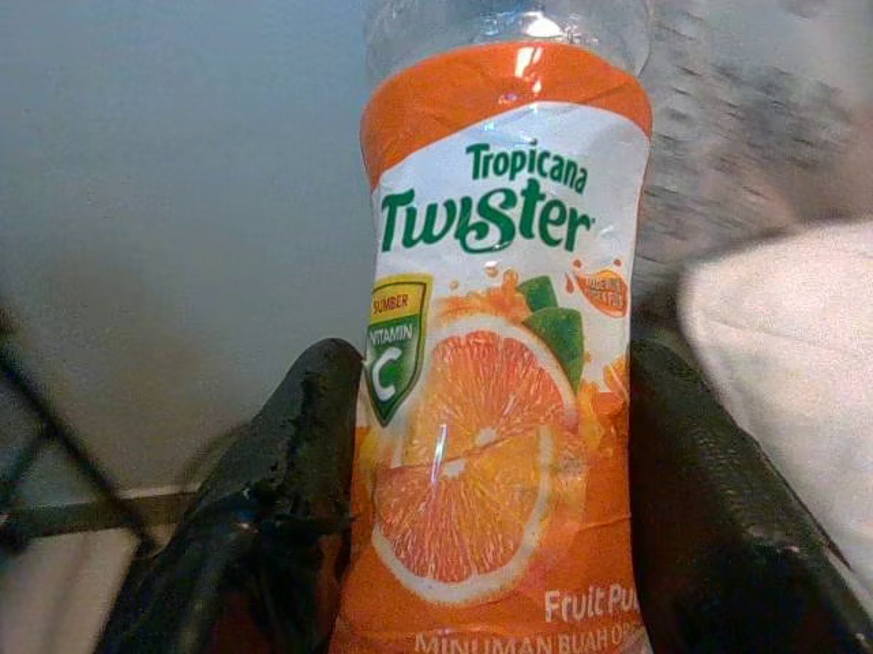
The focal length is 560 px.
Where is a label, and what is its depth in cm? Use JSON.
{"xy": [499, 395], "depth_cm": 7.3}
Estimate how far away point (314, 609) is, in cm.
6.5
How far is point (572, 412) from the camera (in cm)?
7.4
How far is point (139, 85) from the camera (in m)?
0.606
